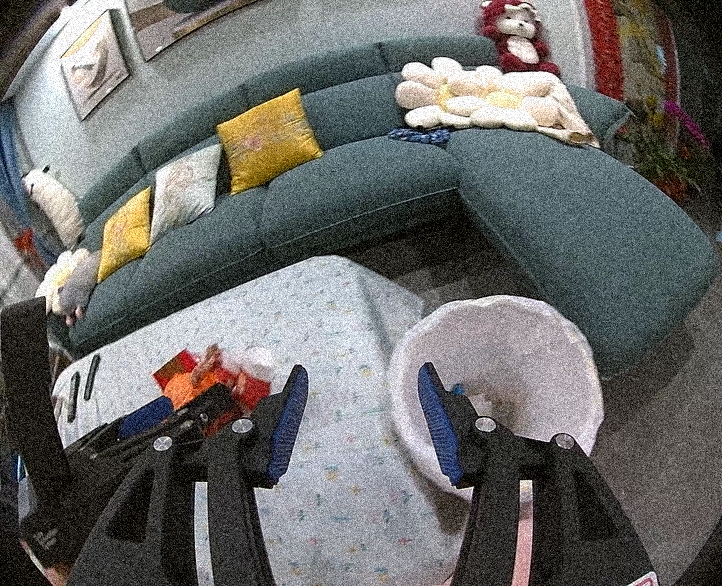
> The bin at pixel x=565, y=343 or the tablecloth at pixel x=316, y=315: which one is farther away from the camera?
the tablecloth
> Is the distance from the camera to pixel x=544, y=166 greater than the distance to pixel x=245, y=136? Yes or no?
no
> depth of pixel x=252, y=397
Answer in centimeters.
30.5 cm
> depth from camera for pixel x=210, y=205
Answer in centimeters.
100.2 cm
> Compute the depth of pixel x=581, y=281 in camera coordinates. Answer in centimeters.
42.8 cm
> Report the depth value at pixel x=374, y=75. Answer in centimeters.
106.5 cm
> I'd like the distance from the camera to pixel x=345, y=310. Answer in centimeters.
42.9 cm
